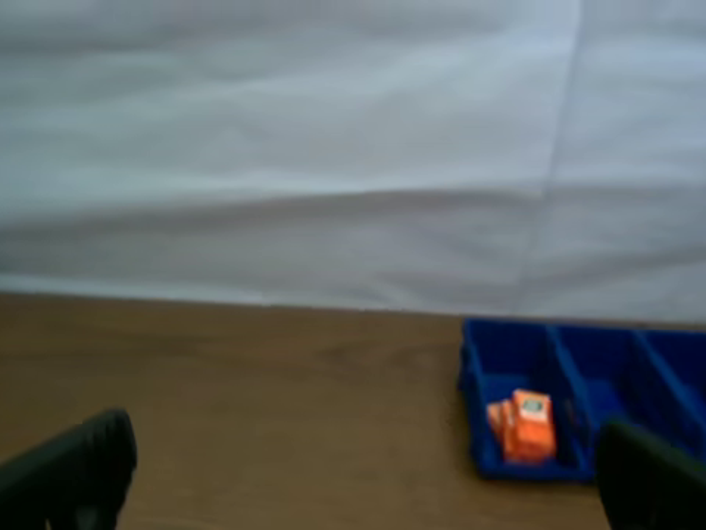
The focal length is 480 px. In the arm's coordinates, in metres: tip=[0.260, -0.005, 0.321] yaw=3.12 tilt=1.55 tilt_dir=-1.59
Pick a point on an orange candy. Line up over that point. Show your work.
Orange candy: pixel (527, 427)
Going straight down, the gripper lands: below the picture
Offset right in the picture ~ 0.164 m
Offset up in the picture ~ 0.276 m
Picture right, in the arm's axes = (cos(yaw), sin(yaw)) = (cos(3.12), sin(3.12)) = (-1.000, 0.022)
Picture up, in the arm's axes = (-sin(yaw), cos(yaw)) = (-0.022, -1.000)
Move = offset right * picture right + offset up * picture up = 0.164 * (-1.000, 0.022) + 0.276 * (-0.022, -1.000) = (-0.170, -0.272) m
Target = tip + move = (0.260, -0.005) + (-0.170, -0.272) = (0.090, -0.277) m
Length of the move = sqrt((-0.170)**2 + (-0.272)**2) = 0.321 m
Lined up before the move (within 0.02 m)? 0.321 >= 0.02, so no
